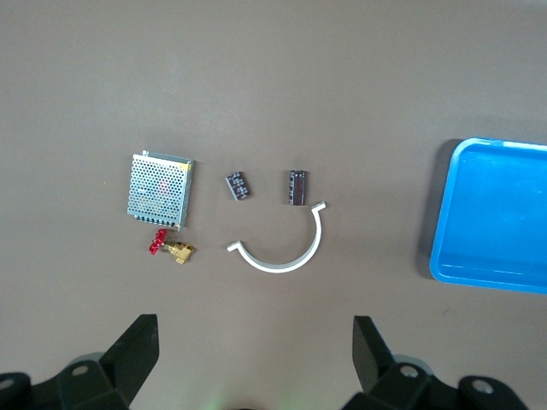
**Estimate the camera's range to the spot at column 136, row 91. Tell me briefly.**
Along the camera's viewing axis, the spot at column 136, row 91 is 60 cm out.

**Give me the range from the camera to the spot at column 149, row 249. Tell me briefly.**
In camera coordinates, the spot at column 149, row 249 has a depth of 65 cm.

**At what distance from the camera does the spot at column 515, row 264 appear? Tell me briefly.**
The distance from the camera to the spot at column 515, row 264 is 63 cm.

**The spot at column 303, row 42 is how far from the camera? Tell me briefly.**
In this image, the depth of the spot at column 303, row 42 is roughly 57 cm.

